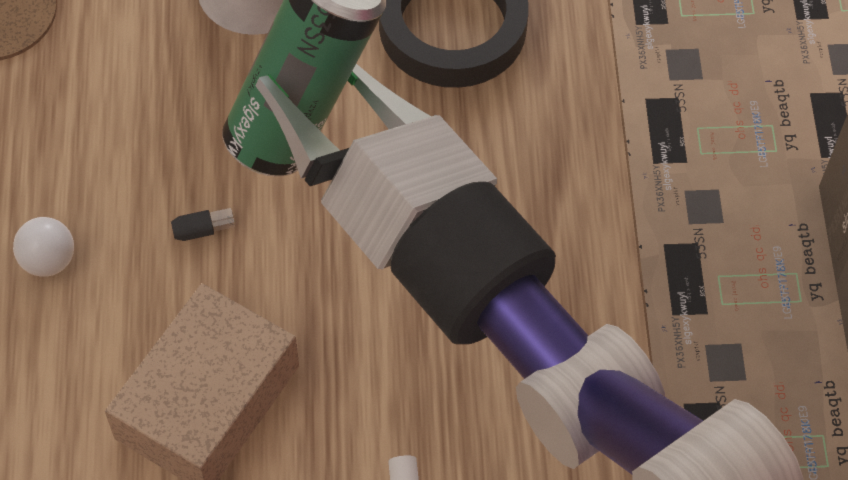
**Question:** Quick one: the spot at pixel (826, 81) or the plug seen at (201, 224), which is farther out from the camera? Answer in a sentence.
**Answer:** My answer is the spot at pixel (826, 81).

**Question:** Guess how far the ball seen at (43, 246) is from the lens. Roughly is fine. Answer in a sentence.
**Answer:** I'd estimate 120 centimetres.

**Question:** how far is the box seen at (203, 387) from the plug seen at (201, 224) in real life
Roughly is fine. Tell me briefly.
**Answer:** Roughly 14 centimetres.

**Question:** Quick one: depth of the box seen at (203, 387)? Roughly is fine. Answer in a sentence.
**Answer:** It's roughly 114 centimetres from the lens.

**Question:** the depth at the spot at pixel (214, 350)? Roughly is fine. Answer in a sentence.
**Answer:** The camera is 115 centimetres from the spot at pixel (214, 350).

